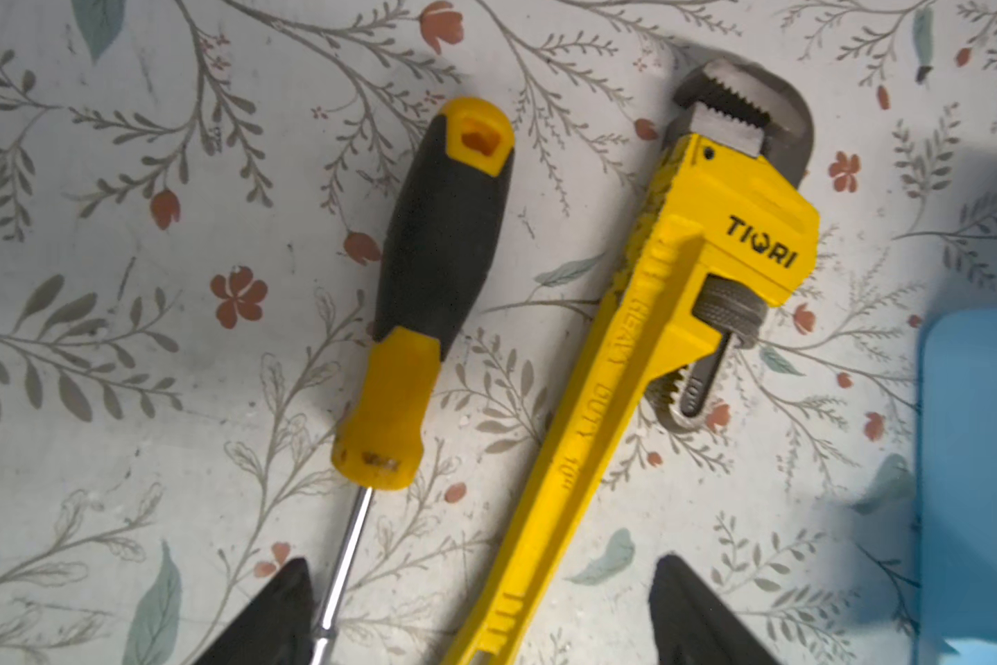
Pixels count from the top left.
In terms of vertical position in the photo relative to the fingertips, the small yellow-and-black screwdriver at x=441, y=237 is further up.
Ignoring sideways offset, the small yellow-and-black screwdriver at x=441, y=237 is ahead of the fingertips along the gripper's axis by 63 mm.
